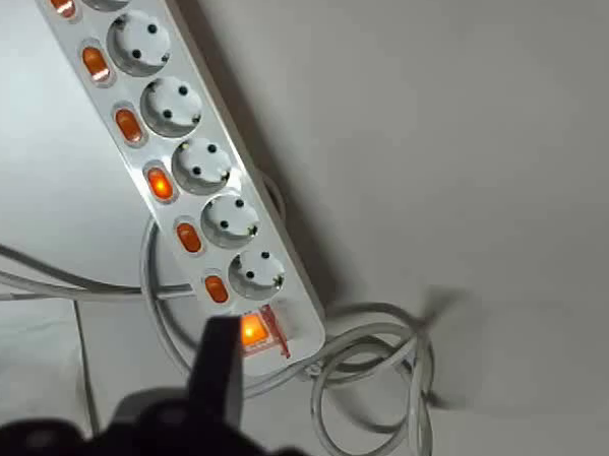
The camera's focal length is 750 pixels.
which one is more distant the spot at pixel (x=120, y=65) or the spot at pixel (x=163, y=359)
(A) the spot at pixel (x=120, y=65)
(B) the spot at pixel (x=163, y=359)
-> B
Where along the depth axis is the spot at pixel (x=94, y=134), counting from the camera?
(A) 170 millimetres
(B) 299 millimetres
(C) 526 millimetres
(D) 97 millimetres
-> C
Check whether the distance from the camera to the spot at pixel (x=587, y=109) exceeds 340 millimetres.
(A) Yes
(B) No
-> A
